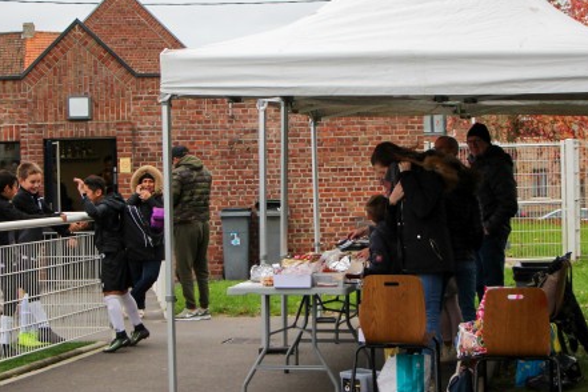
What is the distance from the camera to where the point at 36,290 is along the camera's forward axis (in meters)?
10.8

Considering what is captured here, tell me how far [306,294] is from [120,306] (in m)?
3.30

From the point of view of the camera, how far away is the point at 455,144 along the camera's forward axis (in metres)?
10.6

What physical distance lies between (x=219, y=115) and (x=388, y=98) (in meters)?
8.83

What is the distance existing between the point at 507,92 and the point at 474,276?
2562 mm

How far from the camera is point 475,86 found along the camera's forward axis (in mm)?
7835

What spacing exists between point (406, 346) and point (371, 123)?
1113cm

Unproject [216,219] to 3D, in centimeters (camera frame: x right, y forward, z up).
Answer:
(-126, 1955, -38)

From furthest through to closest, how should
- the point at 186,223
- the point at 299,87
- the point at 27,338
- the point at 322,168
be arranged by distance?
the point at 322,168
the point at 186,223
the point at 27,338
the point at 299,87

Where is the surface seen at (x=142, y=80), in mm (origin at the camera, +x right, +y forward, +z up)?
(-2513, 19832, 1907)

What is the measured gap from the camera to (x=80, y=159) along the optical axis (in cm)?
2251

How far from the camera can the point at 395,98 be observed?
10903mm

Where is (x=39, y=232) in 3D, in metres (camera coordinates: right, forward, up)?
(-2.32, 10.95, -0.33)

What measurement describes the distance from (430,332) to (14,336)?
3.87 meters

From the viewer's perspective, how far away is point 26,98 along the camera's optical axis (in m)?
19.9

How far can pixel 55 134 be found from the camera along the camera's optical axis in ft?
65.2

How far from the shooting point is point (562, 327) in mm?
9198

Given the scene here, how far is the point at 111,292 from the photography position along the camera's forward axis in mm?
11321

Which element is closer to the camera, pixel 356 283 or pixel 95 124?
pixel 356 283

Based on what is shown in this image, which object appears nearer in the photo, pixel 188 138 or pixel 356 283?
pixel 356 283

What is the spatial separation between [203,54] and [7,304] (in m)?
3.31

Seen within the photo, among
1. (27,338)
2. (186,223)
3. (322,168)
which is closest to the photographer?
(27,338)

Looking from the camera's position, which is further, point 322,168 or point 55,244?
point 322,168
